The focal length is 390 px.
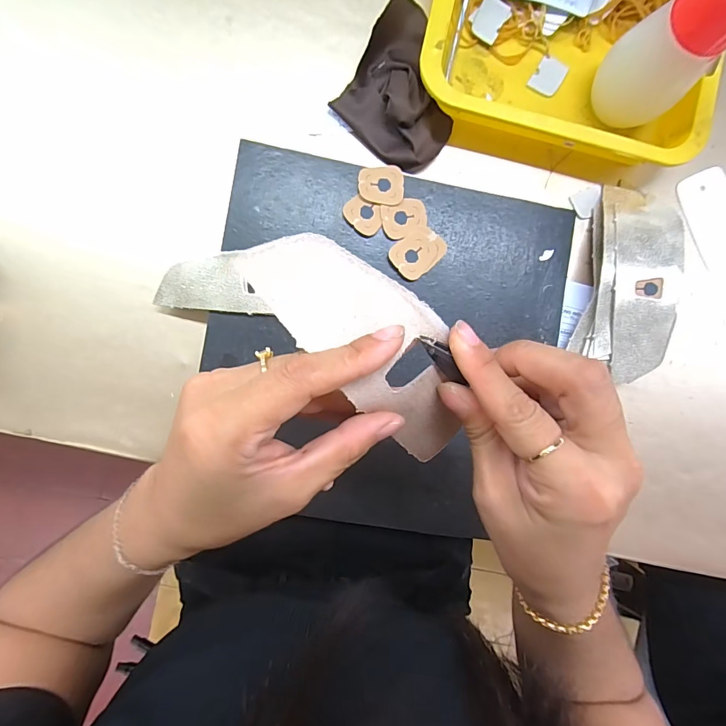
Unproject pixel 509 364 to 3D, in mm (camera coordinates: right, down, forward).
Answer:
(61, 1, 164)

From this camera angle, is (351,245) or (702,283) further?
(702,283)

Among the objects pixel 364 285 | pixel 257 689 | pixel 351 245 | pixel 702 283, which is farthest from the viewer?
pixel 702 283

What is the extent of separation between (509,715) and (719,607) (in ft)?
1.72

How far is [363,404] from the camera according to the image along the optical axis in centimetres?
16.5

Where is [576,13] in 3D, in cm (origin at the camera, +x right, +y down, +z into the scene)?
(19.0, -31.2, 35.0)

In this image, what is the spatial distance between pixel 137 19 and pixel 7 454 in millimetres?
1028

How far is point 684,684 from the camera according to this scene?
1.724 ft

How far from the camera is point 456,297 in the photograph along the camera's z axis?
34.2cm

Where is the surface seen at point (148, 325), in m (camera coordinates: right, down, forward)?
(-0.190, -0.033, 0.347)

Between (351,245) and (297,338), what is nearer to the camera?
(297,338)

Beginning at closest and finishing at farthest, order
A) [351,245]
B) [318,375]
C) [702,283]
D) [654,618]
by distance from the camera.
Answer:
[318,375] < [351,245] < [702,283] < [654,618]

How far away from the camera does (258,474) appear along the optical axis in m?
0.15

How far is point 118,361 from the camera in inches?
13.50

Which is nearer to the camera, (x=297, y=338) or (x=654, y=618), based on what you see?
(x=297, y=338)

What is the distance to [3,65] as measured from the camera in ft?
1.11

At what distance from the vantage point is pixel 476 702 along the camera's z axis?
200mm

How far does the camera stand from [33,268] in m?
0.34

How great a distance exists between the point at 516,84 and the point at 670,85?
0.12 metres

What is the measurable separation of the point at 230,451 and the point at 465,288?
0.866ft

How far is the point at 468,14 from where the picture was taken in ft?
1.16

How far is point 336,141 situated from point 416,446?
28.3cm
